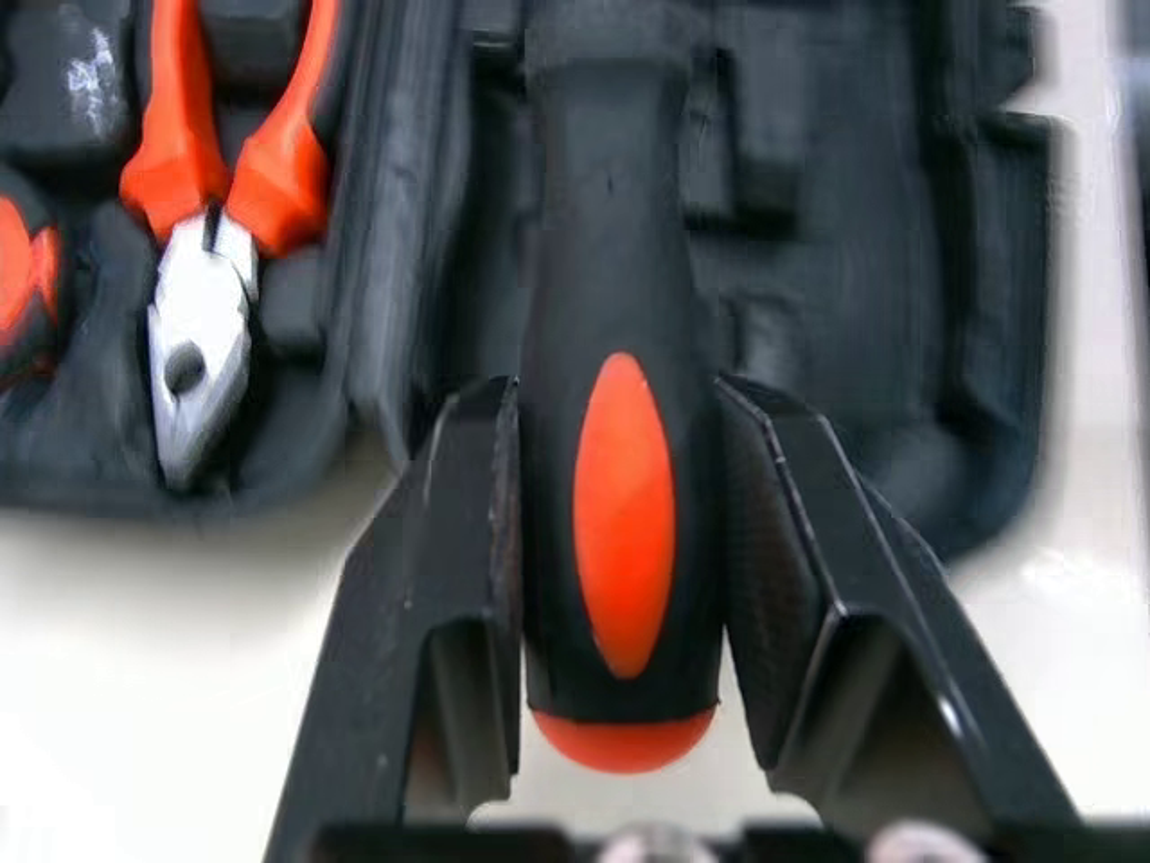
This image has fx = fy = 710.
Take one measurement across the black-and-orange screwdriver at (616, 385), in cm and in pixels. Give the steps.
True size: about 2.2 cm
Edges: (522, 387), (713, 383)
Apparent size = sqrt((713 - 522)^2 + (387 - 383)^2) = 191 px
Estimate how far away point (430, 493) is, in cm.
6.4
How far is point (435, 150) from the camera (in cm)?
14.7
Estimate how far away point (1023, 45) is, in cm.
17.5
